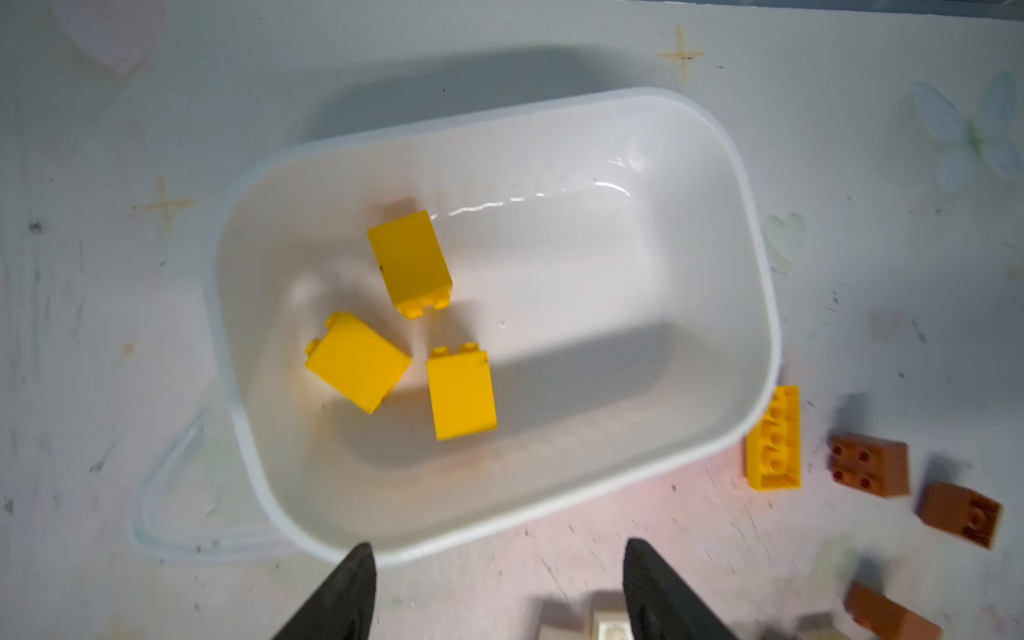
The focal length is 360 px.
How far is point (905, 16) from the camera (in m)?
0.272
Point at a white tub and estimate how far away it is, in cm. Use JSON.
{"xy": [582, 310], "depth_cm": 22.6}
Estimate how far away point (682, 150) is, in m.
0.185
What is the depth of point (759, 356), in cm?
18.0
